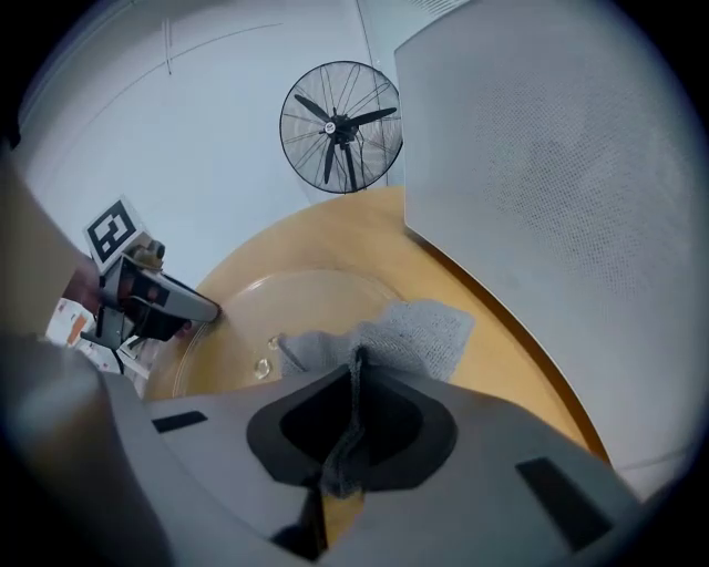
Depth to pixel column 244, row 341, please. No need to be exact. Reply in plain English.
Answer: 152 millimeters from the camera.
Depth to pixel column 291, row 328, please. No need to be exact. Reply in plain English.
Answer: 157 millimeters from the camera.
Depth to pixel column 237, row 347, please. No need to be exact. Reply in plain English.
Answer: 147 millimeters from the camera.
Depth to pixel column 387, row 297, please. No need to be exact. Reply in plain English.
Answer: 169 millimeters from the camera.
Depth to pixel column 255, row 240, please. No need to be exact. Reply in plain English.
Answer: 369 millimeters from the camera.
